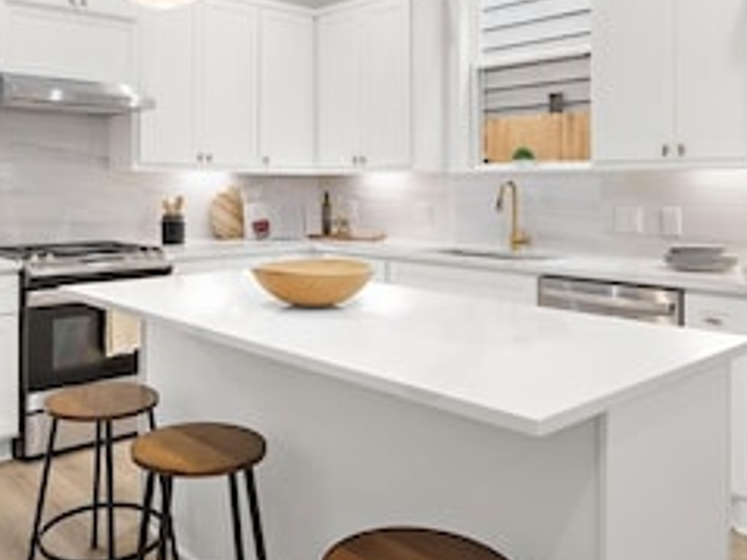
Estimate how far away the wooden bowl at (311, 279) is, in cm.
225.0
